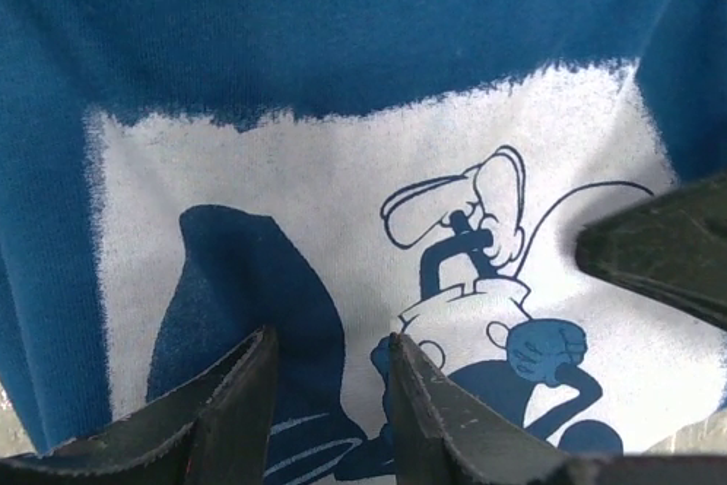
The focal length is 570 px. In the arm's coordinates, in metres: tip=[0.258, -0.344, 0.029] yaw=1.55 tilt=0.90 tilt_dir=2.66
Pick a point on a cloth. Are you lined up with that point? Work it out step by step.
Cloth: pixel (174, 136)
Spot straight below the gripper: (324, 341)
Error right in the image ≈ -0.038 m
Error up in the image ≈ 0.050 m
Image right, in the arm's axes = (cos(yaw), sin(yaw)) = (cos(1.55), sin(1.55)) = (0.021, 1.000)
Image up, in the arm's axes = (-sin(yaw), cos(yaw)) = (-1.000, 0.021)
Move = error right × image right + error up × image up = -0.038 × (0.021, 1.000) + 0.050 × (-1.000, 0.021) = (-0.051, -0.037) m
Goal = tip + move = (0.258, -0.344) + (-0.051, -0.037) = (0.207, -0.381) m
Distance to move = √((-0.051)² + (-0.037)²) = 0.063 m
Lined up (within 0.02 m)? 0.063 ≥ 0.02, so no
